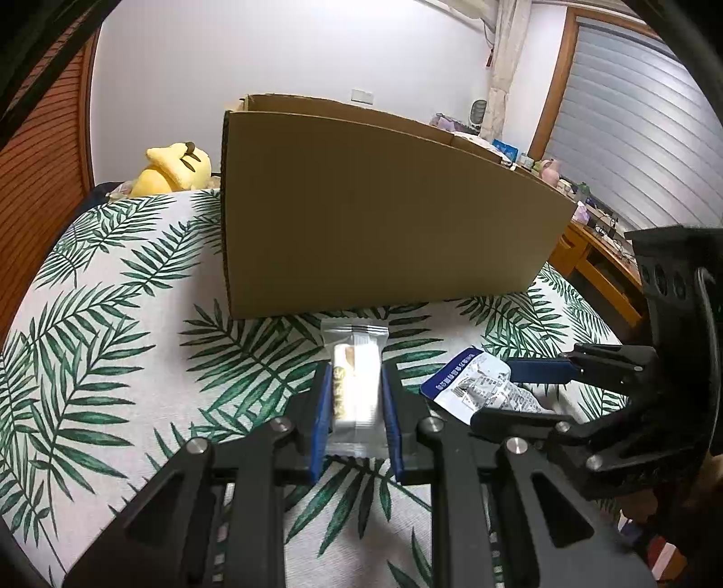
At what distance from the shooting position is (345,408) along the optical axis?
0.356ft

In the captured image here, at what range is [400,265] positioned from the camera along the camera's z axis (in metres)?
0.181

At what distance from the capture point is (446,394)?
158mm

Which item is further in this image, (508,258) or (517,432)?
(508,258)

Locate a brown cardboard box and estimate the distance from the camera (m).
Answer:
(384, 226), 0.153 m

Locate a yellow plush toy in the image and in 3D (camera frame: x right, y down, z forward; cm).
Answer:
[176,170], at (-52.1, -37.1, 60.2)

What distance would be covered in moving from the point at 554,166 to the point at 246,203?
73.79 inches

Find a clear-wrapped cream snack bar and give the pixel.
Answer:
(355, 389)

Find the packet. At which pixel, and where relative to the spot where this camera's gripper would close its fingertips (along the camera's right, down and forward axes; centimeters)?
[475, 389], offset (7.4, 2.2, 2.8)

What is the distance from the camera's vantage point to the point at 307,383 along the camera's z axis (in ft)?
0.481

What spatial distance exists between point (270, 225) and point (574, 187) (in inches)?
77.54

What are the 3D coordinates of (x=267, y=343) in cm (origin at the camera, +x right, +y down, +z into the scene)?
(-5.5, 2.6, 15.9)

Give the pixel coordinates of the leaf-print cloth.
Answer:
(113,339)

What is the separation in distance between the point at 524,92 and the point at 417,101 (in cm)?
87.6

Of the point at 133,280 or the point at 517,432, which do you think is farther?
the point at 133,280

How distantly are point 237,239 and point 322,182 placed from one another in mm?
50

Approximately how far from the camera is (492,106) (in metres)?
1.516

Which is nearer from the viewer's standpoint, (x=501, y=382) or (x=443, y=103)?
(x=501, y=382)

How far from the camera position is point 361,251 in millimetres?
160

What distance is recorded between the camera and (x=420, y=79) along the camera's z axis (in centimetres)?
160.9

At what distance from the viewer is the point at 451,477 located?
57 mm

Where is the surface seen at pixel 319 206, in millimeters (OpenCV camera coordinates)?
(-20, -46, 130)
